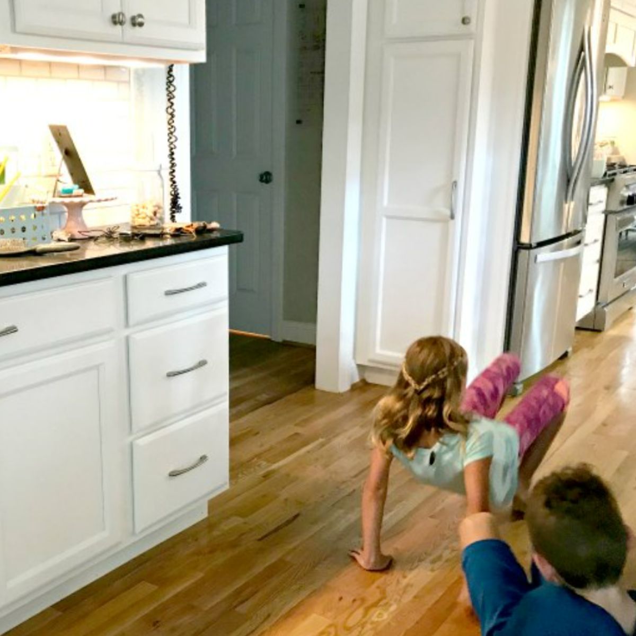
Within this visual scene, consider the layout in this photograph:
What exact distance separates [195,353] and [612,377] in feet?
8.71

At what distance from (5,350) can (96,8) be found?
0.99 metres

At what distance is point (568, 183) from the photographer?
3.94 meters

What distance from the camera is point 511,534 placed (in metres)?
2.62

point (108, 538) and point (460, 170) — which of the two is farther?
point (460, 170)

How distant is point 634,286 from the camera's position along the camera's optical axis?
570 cm

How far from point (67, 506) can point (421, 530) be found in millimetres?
1131

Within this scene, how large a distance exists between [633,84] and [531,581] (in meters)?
5.56

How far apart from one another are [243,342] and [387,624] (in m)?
2.84

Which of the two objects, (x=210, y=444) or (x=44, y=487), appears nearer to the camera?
(x=44, y=487)

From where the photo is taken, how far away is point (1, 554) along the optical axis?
191 cm

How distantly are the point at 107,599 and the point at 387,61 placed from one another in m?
2.53

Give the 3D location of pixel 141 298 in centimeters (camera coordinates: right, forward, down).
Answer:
(-47, 217, -5)

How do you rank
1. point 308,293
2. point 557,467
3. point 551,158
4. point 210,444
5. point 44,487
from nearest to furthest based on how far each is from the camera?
point 44,487 → point 210,444 → point 557,467 → point 551,158 → point 308,293

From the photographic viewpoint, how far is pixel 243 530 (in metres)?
2.57

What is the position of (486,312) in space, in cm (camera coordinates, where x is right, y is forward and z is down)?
(80, 383, -2)

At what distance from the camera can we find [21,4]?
2.00 meters

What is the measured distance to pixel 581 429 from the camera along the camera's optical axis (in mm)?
3498

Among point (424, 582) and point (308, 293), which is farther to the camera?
point (308, 293)

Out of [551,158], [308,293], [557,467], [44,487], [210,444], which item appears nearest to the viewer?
[44,487]

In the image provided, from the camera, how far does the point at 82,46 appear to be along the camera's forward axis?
219cm

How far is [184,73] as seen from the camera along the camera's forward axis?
2926mm

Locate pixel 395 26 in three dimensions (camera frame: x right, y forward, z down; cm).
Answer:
(34, 354, -128)
